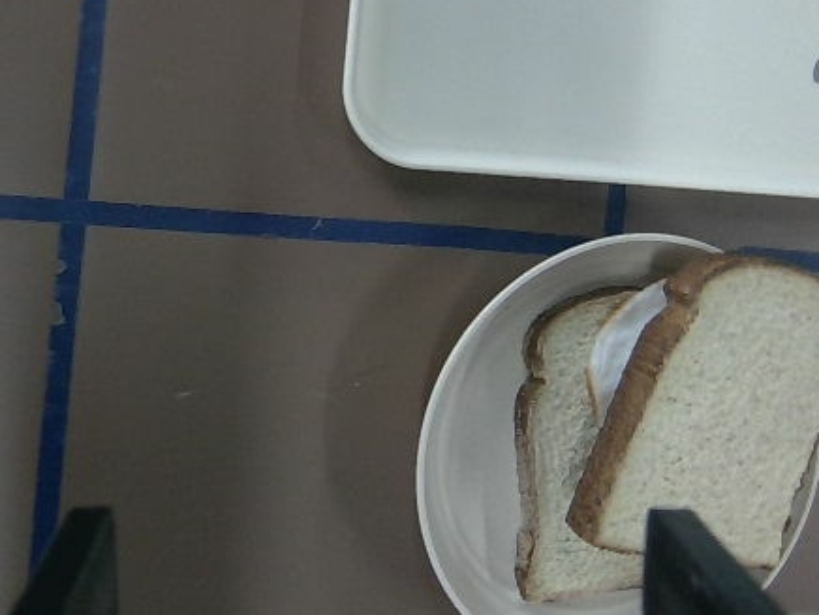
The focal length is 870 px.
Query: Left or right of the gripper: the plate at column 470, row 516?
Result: Right
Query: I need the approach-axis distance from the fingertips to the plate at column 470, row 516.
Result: 217 millimeters
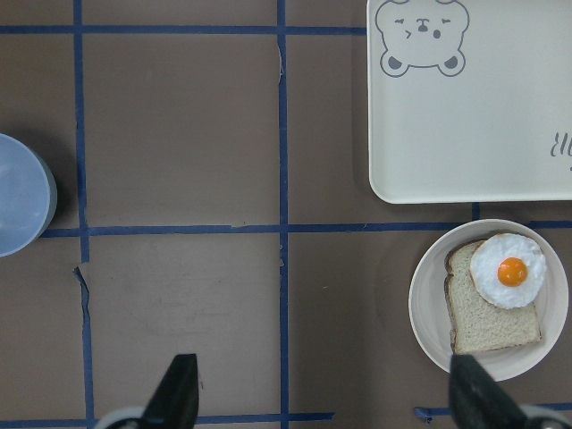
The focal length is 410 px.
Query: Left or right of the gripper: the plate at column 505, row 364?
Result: Right
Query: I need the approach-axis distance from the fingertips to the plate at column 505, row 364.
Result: 334 millimeters
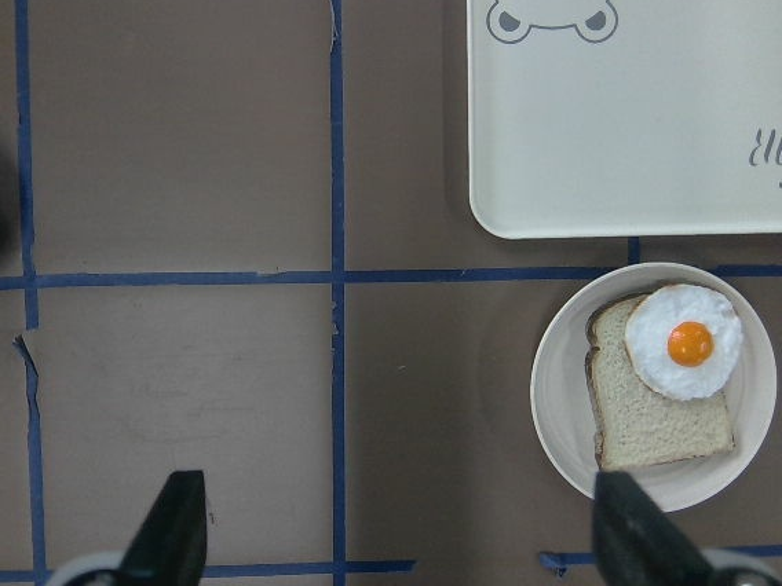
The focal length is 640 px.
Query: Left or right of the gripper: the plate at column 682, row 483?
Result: Right
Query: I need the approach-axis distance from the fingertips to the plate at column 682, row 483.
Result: 334 millimeters
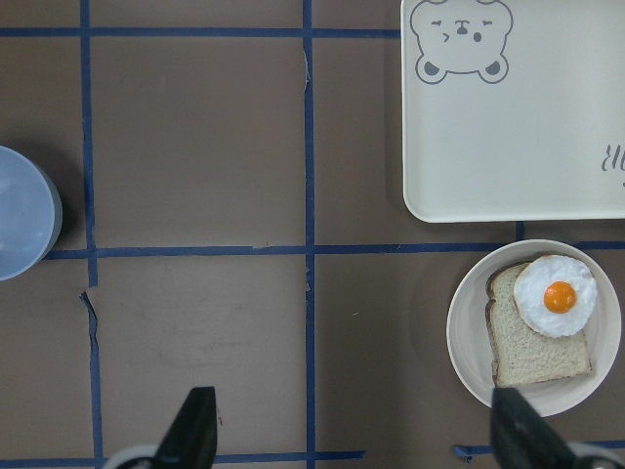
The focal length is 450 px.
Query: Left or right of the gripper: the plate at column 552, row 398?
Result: Right
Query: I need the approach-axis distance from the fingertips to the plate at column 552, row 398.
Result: 334 millimeters
